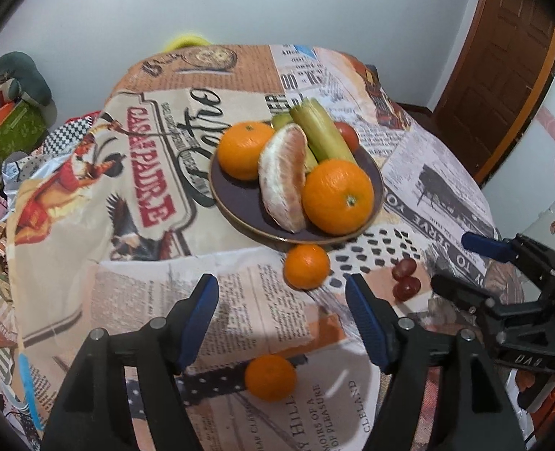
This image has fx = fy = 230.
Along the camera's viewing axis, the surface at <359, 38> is 1.031 m out.
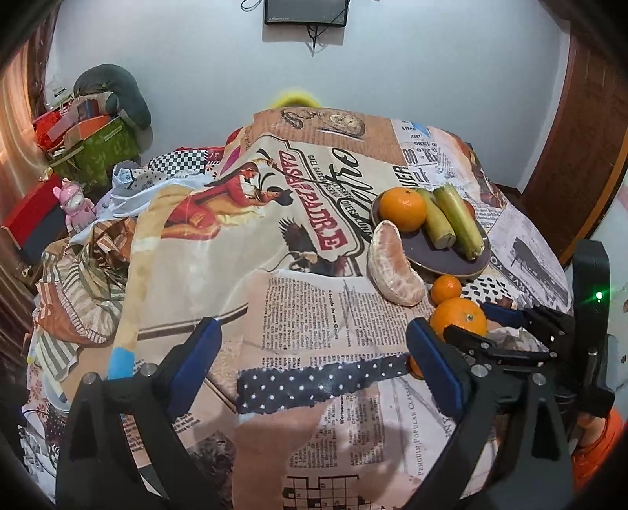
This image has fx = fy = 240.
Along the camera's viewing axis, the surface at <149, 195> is 0.449 m out.
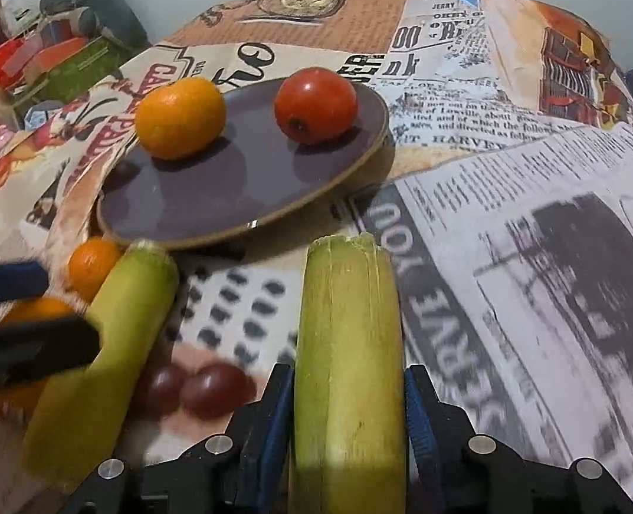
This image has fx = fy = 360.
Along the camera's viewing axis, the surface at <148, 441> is 0.120 m out.
